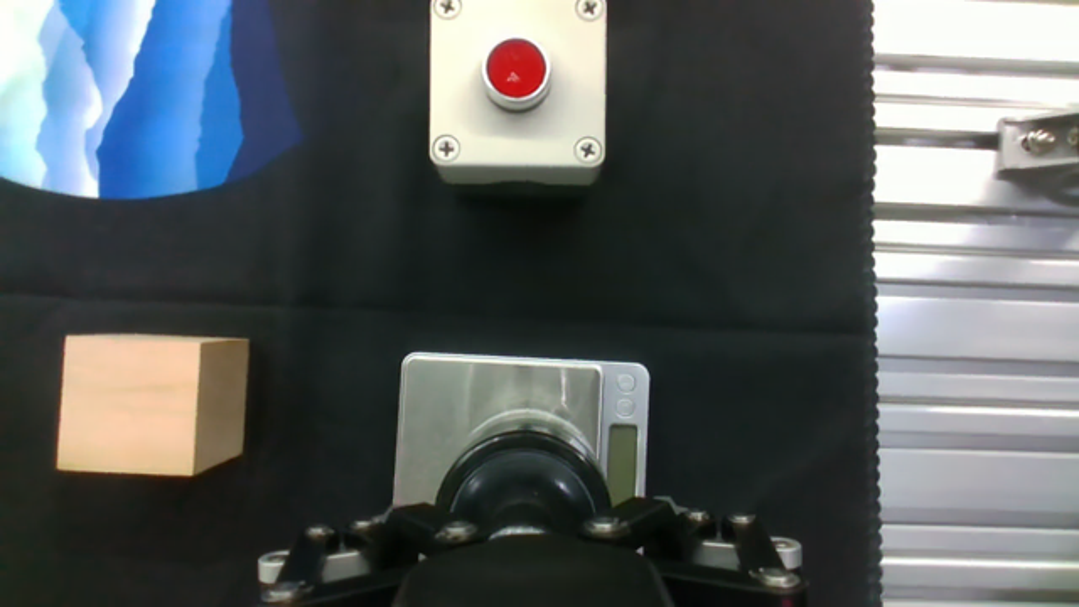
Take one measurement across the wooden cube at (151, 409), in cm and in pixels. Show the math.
Physical size ≈ 6.1 cm
Edge pixels: (149, 474), (155, 336)
Size in the image = √((155 - 149)² + (474 - 336)²) = 138 px
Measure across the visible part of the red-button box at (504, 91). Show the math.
Physical size ≈ 7.4 cm
Edge pixels: (430, 91), (605, 93)
Size in the image = √((605 - 430)² + (93 - 91)²) = 175 px
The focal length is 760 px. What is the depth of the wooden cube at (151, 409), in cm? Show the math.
Depth = focal length · physical size / size in the image = 760 · 6.1 / 138 = 33.6 cm
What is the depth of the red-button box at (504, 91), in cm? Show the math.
Depth = focal length · physical size / size in the image = 760 · 7.4 / 175 = 32.1 cm
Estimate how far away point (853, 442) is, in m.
0.401
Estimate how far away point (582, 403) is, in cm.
38.9
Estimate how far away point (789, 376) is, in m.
0.402
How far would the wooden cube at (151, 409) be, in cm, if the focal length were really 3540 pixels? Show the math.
Depth = focal length · physical size / size in the image = 3540 · 6.1 / 138 = 156.5 cm
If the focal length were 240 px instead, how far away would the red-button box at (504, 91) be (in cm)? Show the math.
Depth = focal length · physical size / size in the image = 240 · 7.4 / 175 = 10.1 cm
